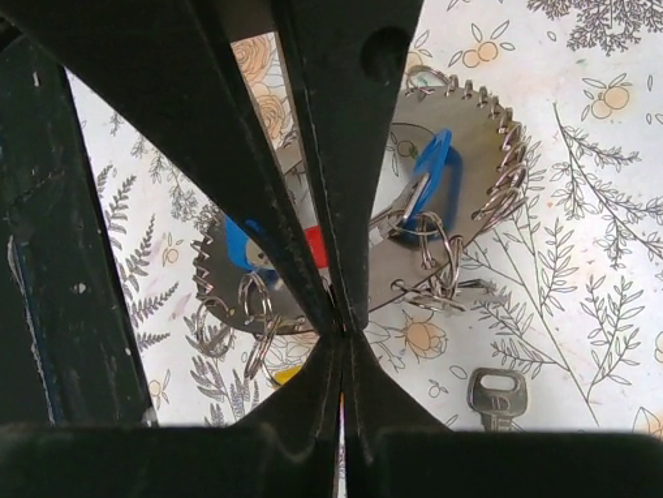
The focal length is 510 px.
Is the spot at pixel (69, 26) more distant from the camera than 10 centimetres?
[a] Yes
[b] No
[b] No
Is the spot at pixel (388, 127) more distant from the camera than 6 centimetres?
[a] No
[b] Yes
[b] Yes
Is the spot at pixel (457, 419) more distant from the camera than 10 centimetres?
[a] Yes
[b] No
[a] Yes
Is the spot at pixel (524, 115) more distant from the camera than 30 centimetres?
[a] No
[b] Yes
[a] No
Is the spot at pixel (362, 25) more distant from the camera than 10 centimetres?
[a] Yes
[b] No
[b] No
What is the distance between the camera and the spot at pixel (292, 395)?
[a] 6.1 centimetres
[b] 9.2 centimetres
[b] 9.2 centimetres
